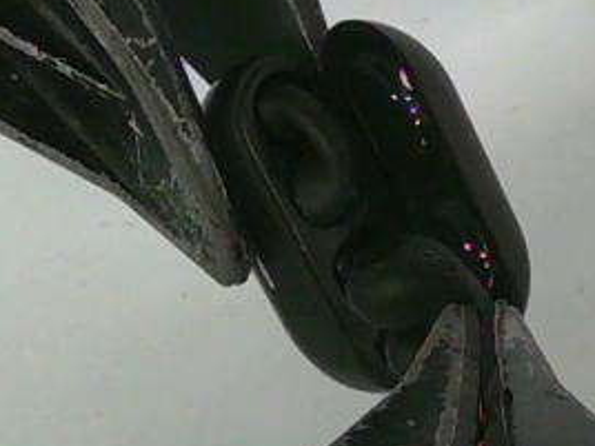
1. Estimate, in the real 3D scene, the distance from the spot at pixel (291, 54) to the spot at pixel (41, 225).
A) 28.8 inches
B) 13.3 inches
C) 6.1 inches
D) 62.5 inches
B)
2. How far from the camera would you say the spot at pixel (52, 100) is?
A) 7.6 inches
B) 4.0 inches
A)
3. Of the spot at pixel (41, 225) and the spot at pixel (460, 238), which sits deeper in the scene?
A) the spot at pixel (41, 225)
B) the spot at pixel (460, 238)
A)
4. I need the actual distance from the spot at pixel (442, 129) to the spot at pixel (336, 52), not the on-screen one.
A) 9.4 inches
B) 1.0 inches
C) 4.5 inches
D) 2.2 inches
B)
